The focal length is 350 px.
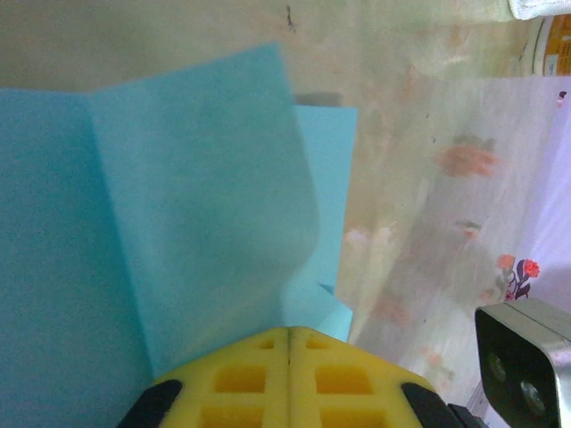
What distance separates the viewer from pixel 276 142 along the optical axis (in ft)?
0.27

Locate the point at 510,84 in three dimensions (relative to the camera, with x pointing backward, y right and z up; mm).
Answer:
(-261, 169, 97)

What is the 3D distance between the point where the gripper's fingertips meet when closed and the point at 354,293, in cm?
4.3

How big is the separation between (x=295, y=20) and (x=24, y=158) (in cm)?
6.0

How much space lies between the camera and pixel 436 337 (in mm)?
251

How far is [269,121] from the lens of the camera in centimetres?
7.8

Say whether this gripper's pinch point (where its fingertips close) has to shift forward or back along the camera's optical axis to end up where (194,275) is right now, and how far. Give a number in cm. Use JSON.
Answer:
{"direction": "back", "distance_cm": 2.4}

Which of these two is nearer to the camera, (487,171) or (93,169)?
(93,169)

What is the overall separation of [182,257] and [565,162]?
0.71 metres

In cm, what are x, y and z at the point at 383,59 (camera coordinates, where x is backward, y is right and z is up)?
(-10.9, 3.1, 4.9)

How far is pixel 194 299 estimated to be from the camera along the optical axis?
7.2 cm

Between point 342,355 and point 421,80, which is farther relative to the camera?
point 421,80

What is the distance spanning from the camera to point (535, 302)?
0.13 metres

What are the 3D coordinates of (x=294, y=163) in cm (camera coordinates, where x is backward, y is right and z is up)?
(-8.8, 0.2, 1.3)

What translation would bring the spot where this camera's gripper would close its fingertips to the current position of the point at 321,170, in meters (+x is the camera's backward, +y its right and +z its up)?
(-0.002, 0.009, 0.042)

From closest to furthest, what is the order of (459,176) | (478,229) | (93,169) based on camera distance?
(93,169) < (459,176) < (478,229)

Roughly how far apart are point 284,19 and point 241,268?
5.6 cm

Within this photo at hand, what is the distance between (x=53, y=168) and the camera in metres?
0.05

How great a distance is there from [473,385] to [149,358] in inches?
22.89

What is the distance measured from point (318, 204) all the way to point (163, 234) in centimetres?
4.8

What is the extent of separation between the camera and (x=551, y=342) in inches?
4.10

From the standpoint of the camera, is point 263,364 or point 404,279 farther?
point 404,279

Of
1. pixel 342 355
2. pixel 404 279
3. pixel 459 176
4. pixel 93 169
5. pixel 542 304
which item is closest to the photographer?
pixel 93 169

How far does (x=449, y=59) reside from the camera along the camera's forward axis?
153 millimetres

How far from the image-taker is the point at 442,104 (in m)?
0.16

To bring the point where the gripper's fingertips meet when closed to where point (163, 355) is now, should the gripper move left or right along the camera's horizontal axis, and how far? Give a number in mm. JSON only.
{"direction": "left", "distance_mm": 25}

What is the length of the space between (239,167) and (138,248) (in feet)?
0.09
